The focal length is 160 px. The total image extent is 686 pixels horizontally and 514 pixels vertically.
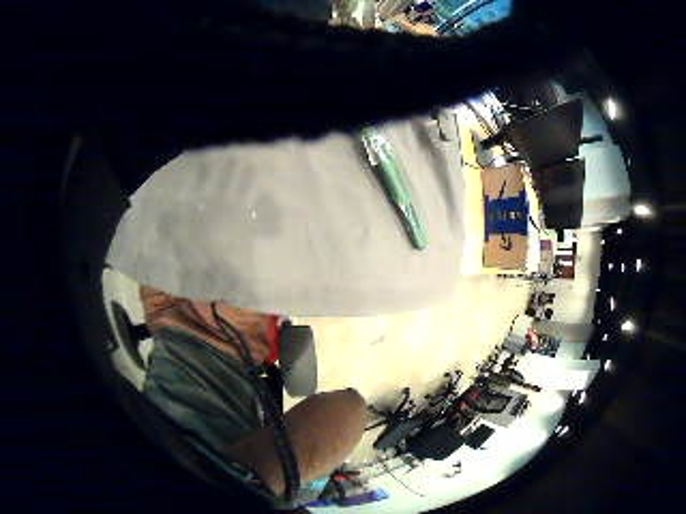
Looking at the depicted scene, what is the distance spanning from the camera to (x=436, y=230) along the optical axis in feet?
1.085

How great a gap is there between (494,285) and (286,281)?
2364 mm

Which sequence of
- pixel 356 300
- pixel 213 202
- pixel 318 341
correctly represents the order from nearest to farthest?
1. pixel 213 202
2. pixel 356 300
3. pixel 318 341

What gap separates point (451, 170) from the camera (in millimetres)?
359

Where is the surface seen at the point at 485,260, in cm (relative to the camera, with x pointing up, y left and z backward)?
(-9.9, -52.7, -50.4)

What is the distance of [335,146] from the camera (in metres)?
0.236

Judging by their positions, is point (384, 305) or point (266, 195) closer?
point (266, 195)

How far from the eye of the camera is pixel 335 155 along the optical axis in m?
0.235

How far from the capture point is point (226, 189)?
6.79 inches

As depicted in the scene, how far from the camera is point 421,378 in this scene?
130.3cm

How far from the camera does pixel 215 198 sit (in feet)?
0.547

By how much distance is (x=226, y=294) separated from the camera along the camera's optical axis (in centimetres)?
16.8

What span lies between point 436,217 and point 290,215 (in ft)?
0.969

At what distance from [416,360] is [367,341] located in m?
0.713

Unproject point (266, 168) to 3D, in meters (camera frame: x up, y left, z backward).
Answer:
(0.087, 0.104, -0.194)

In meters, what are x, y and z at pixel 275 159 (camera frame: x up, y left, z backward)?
(0.100, 0.095, -0.199)

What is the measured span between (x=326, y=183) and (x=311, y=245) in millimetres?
90

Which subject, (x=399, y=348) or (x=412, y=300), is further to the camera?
(x=399, y=348)

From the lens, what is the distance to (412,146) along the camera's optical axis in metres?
0.309

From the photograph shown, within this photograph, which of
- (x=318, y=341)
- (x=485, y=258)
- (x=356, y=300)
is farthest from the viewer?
(x=318, y=341)

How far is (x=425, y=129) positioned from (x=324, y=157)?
10.73 inches

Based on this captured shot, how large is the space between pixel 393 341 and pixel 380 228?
1314 millimetres

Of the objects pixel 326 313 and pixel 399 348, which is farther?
pixel 399 348
